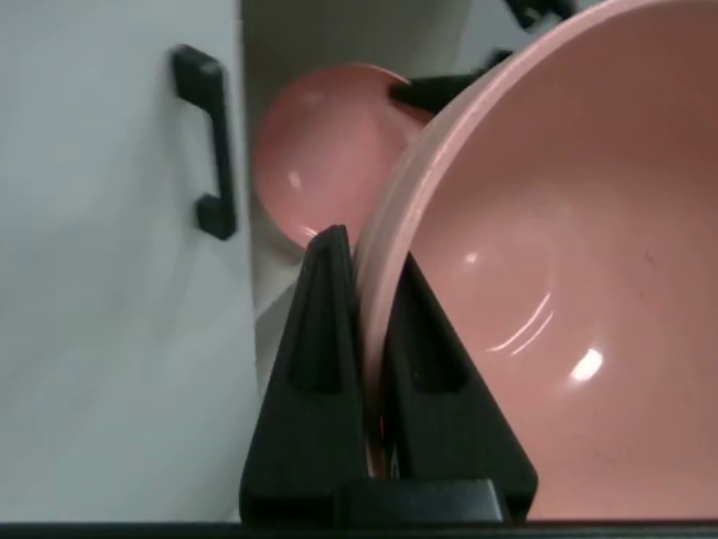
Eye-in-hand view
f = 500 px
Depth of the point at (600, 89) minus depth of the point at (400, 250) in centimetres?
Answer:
Around 3.9 cm.
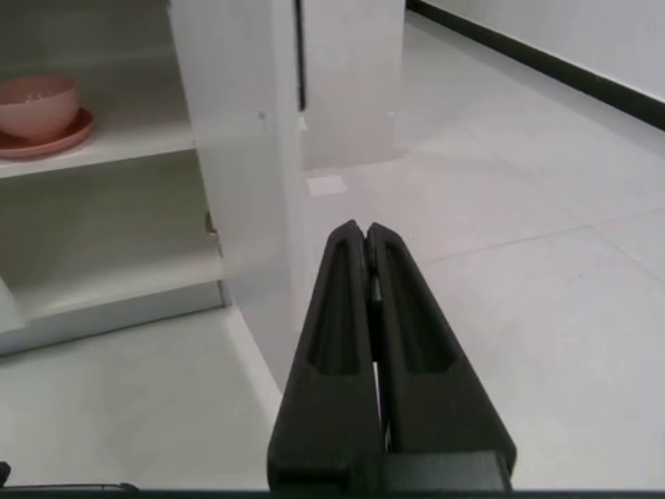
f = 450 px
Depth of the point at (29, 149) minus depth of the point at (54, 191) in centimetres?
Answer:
Around -41.4 cm.
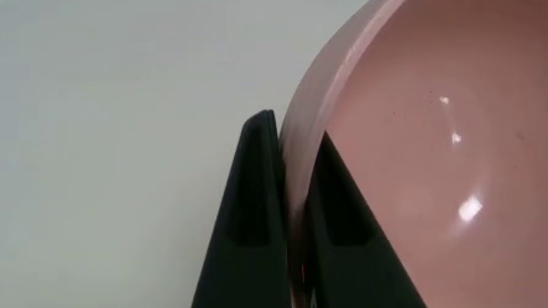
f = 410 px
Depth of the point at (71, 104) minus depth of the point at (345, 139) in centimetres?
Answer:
Around 21.4 cm.
